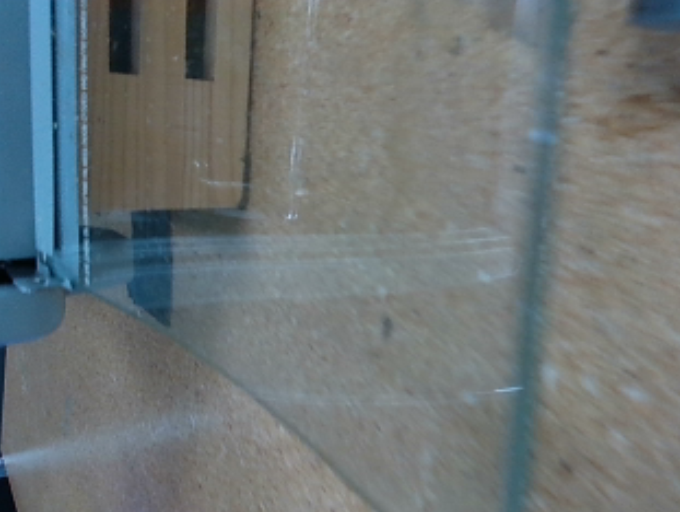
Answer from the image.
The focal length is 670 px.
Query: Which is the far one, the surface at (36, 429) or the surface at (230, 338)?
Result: The surface at (36, 429) is further away.
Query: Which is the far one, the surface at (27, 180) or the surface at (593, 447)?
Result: The surface at (27, 180) is further away.
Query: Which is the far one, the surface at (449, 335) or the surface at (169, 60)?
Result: The surface at (169, 60) is further away.
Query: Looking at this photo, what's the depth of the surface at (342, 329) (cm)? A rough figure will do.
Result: Approximately 20 centimetres.
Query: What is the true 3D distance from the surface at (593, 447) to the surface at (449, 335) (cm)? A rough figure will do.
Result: It's about 4 centimetres.
